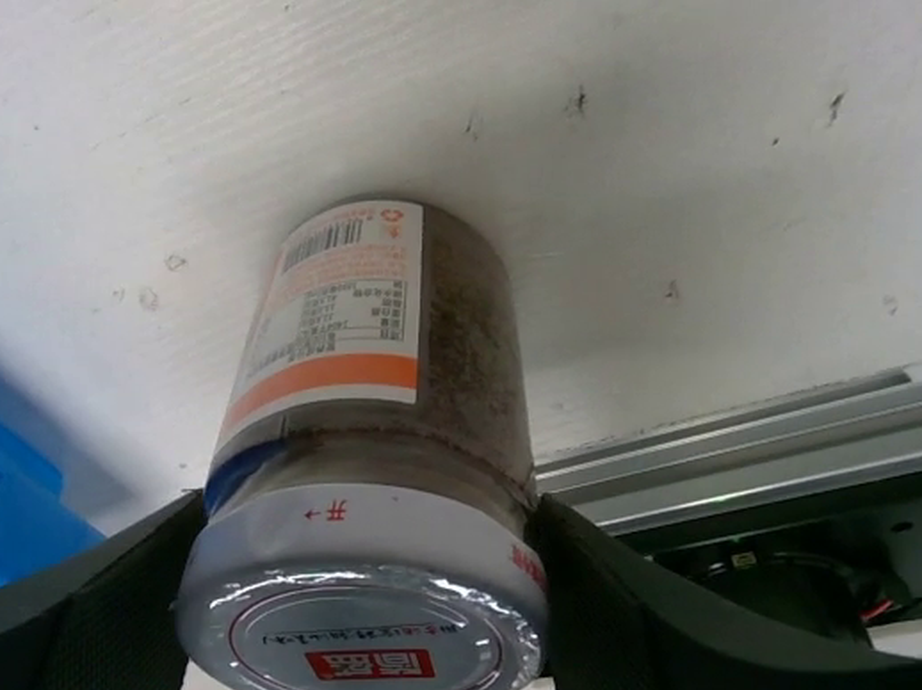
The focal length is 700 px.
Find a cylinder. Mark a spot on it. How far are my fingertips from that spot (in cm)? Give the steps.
Where the fingertips would meet: at (373, 509), depth ~ 14.9 cm
Cylinder: at (363, 580), depth ~ 9.6 cm
Ahead = object depth - fingertip depth = 9.6 - 14.9 = -5.3 cm
Right of the fingertips ~ 0.1 cm
Down from the fingertips ~ 0.4 cm
Distance = sqrt(ahead**2 + right**2 + down**2) = sqrt((-5.3)**2 + 0.1**2 + 0.4**2) = 5.3 cm
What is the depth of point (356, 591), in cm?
9.8
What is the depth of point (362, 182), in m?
0.153
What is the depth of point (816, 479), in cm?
22.0
